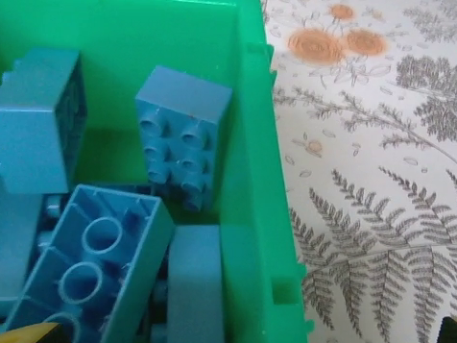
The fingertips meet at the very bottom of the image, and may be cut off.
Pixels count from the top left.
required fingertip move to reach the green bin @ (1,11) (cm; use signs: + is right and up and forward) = -10, +8, +9
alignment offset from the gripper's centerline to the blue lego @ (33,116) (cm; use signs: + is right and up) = -7, +4
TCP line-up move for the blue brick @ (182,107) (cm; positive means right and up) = -2, +4
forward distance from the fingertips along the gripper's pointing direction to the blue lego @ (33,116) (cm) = 5
